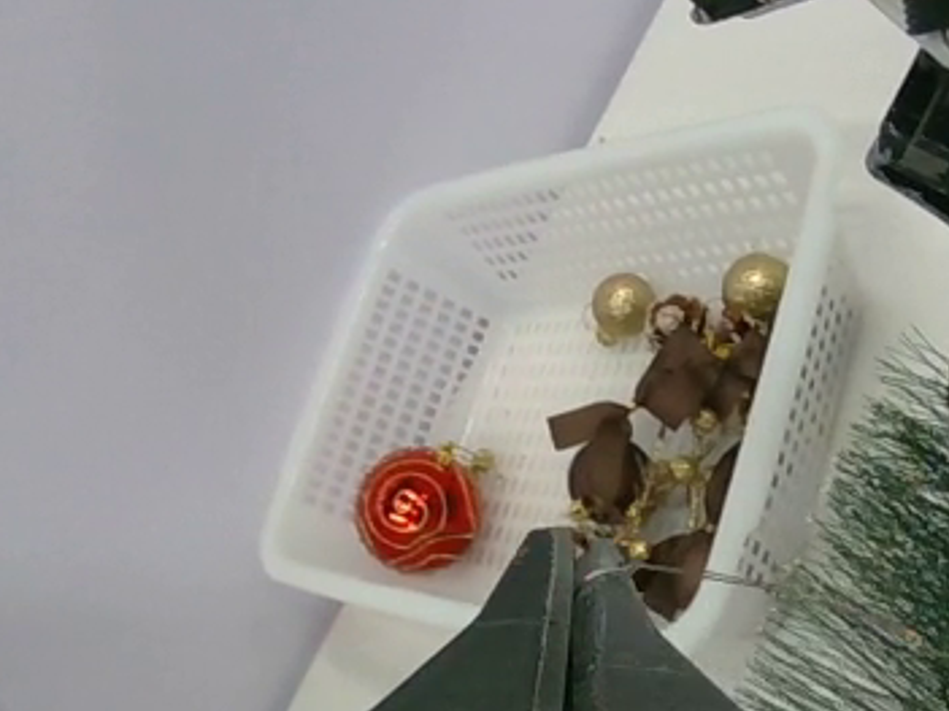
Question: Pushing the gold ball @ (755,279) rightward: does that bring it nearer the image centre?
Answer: no

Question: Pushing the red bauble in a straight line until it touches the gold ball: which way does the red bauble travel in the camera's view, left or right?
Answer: right

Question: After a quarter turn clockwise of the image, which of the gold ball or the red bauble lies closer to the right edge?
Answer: the gold ball

